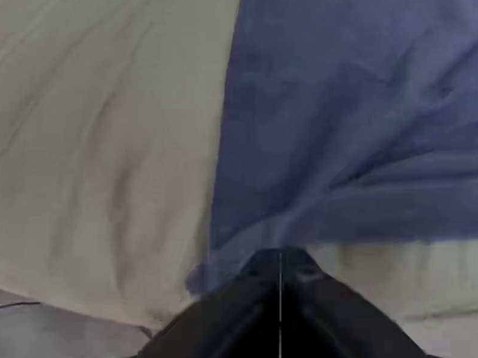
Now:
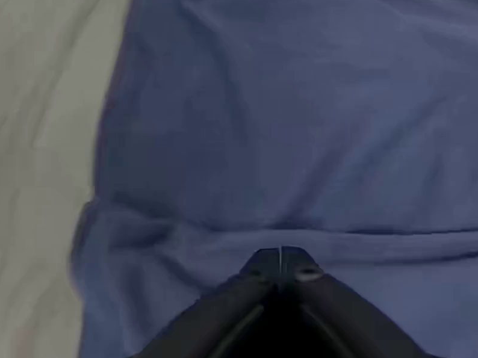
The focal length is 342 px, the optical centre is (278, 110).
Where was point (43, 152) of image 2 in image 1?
[170, 17]
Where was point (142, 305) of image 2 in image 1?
[257, 125]
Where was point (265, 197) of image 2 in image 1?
[356, 66]
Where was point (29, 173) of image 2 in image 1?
[155, 29]
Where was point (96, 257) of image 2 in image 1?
[218, 86]
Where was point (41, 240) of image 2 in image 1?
[162, 73]
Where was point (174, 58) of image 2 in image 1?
out of view
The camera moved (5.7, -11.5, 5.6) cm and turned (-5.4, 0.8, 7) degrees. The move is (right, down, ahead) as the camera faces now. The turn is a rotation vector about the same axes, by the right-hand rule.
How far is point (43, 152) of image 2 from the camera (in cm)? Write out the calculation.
Same point in image 1: (170, 17)
Lens distortion: too large to triangulate
Depth ≈ 19.3 cm
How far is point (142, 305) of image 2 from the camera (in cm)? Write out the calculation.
Same point in image 1: (257, 125)
Lens distortion: too large to triangulate
Depth ≈ 15.7 cm
